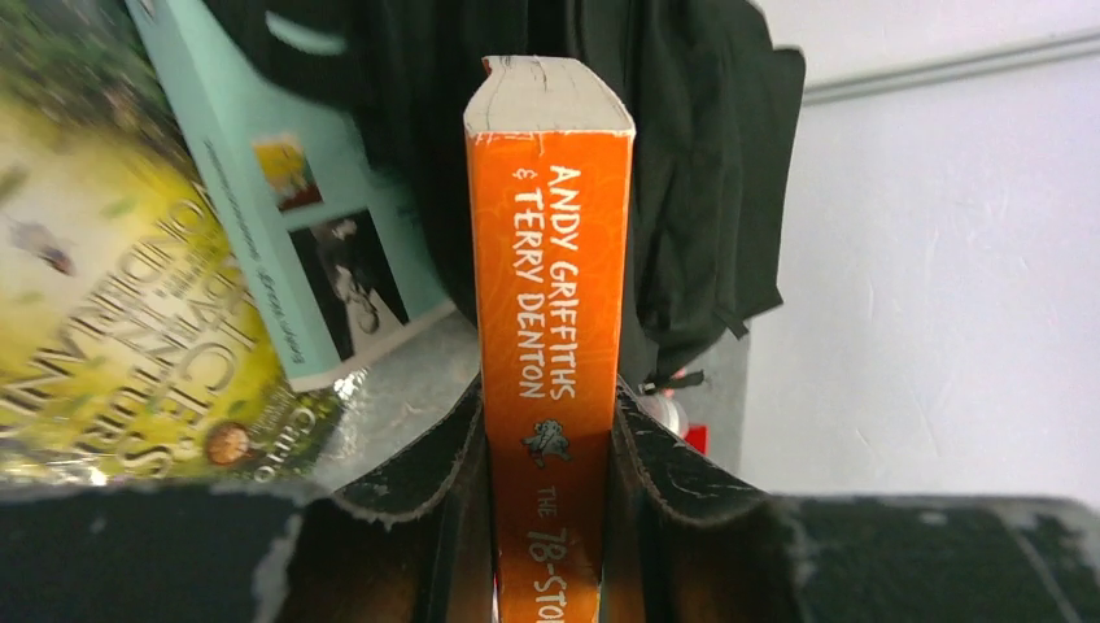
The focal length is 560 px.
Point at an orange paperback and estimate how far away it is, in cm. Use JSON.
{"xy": [551, 260], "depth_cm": 8.6}
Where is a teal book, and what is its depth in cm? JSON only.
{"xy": [279, 195], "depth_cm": 20.9}
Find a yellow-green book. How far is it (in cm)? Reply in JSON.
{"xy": [104, 312], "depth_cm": 18.6}
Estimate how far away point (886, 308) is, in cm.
82.5
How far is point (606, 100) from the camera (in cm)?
8.8
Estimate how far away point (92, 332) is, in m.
0.184
